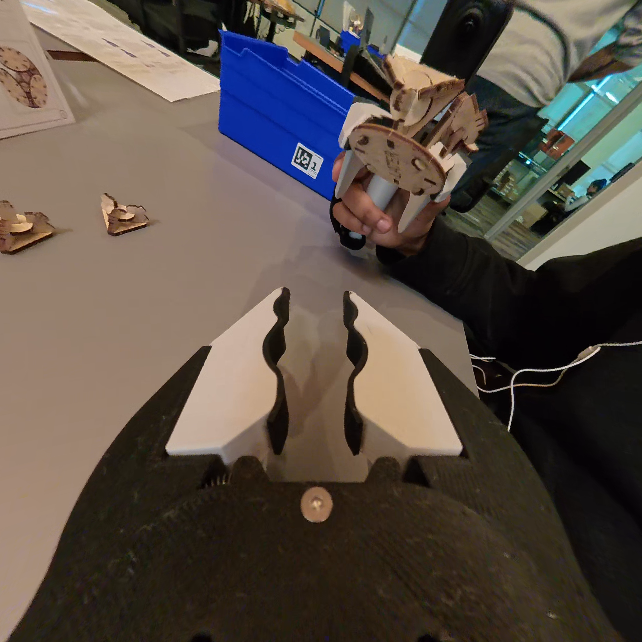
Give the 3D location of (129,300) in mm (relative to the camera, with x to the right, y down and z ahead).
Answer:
(-124, -14, 174)

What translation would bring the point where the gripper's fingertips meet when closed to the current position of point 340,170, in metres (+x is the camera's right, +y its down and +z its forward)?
(0.014, -0.091, 0.036)

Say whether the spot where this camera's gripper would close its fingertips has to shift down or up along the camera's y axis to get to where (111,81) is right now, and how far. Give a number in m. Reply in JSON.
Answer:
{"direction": "up", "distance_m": 0.284}

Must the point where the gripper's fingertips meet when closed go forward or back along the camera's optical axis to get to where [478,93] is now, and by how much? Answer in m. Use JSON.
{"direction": "forward", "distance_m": 0.935}

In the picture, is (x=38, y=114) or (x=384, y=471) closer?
(x=384, y=471)

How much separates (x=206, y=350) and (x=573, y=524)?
0.27 metres

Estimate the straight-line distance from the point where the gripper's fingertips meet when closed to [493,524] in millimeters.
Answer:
119

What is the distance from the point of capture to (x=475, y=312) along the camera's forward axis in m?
0.34

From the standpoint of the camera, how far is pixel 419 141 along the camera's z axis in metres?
0.13

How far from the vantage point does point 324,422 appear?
18.1 cm

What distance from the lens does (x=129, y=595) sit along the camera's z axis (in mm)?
40

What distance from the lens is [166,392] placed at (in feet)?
0.25

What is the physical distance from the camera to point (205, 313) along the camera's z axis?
7.58 inches

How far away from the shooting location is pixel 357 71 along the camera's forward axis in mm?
1259

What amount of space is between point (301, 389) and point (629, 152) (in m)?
5.42

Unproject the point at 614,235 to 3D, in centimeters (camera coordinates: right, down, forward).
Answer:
(243.5, -70.5, 223.3)

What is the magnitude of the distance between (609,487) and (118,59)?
71.6 centimetres

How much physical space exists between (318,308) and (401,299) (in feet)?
0.40

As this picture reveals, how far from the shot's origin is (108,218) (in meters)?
0.19

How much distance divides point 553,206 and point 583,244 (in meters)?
2.06

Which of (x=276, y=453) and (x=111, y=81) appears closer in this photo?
(x=276, y=453)

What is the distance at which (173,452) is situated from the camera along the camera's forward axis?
0.205 feet

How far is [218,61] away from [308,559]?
274.7cm

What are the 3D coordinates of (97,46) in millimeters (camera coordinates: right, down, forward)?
(-312, -383, 377)

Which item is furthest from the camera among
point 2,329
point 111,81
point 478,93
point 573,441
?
point 478,93

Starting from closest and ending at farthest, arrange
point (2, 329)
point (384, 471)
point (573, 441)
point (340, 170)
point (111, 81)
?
point (384, 471)
point (2, 329)
point (340, 170)
point (573, 441)
point (111, 81)
